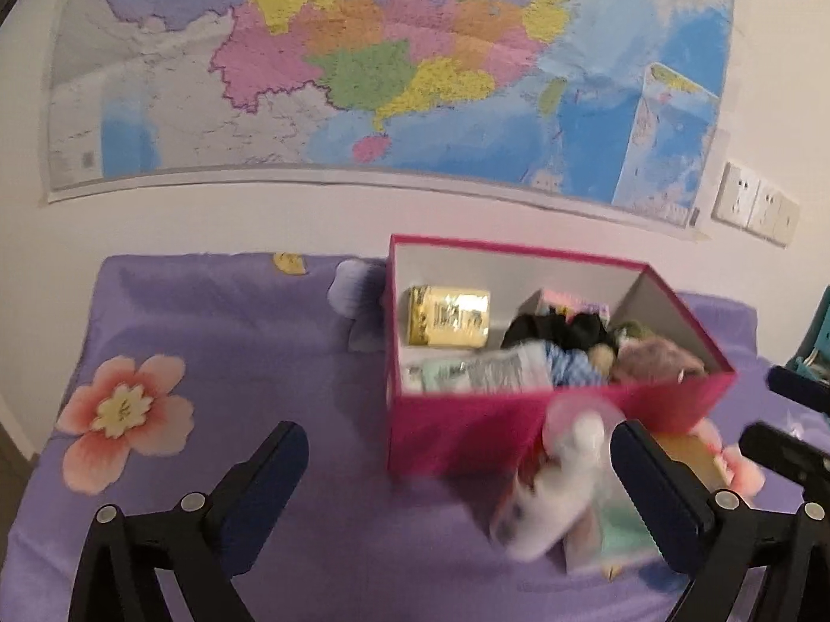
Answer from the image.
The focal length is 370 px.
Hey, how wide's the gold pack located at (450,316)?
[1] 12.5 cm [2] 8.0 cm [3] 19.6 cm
2
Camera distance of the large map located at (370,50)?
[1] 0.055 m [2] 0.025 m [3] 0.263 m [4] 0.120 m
3
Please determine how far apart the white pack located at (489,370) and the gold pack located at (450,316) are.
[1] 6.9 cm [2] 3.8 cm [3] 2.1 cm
1
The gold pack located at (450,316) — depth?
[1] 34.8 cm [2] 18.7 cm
1
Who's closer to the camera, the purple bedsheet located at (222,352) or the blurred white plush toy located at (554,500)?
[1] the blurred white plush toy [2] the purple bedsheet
1
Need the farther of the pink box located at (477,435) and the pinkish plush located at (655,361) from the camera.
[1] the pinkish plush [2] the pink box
1
